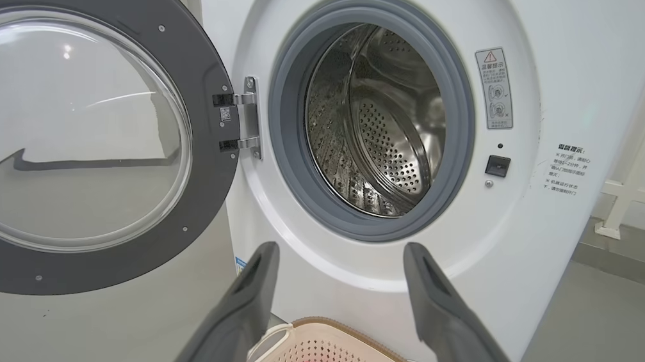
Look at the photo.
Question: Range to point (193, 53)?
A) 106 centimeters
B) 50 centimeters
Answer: B

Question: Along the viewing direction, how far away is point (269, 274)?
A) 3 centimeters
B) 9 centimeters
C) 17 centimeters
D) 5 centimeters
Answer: B

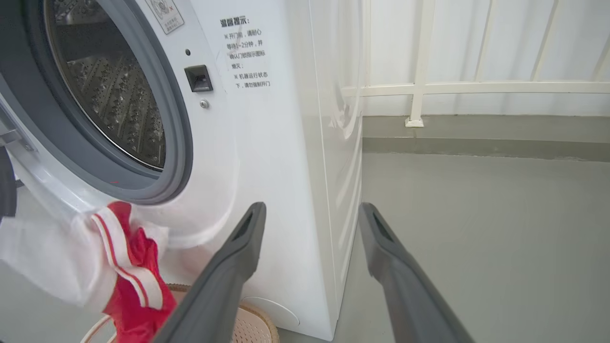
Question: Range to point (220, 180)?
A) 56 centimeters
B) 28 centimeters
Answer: B

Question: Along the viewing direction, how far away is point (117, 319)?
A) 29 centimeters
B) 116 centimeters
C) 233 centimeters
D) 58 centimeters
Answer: A

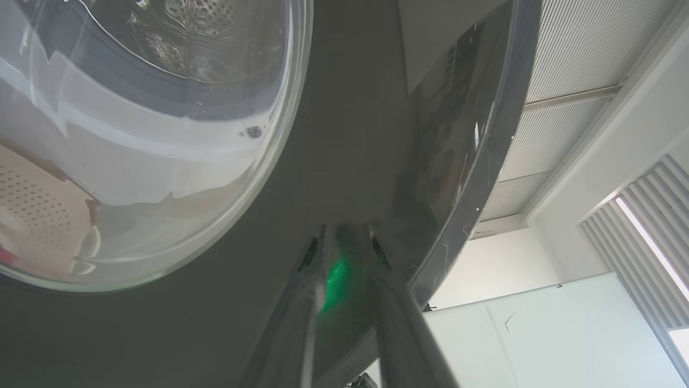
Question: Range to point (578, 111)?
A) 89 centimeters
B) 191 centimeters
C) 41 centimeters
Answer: B

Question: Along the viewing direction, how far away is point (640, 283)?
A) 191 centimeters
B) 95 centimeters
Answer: A

